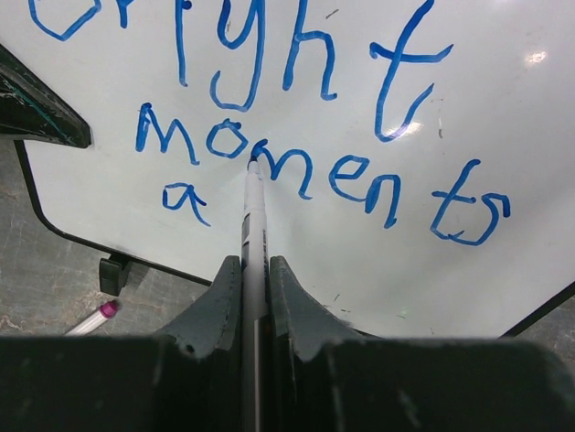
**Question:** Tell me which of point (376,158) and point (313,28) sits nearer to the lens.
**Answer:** Point (313,28)

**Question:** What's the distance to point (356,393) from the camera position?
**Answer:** 3.5 centimetres

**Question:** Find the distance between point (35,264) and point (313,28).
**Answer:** 25.2 centimetres

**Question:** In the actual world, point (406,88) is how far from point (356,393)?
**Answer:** 13.7 centimetres

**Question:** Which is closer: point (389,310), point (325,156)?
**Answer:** Point (325,156)

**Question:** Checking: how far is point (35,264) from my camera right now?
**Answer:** 27.1 centimetres

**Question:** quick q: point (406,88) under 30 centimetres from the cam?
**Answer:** Yep

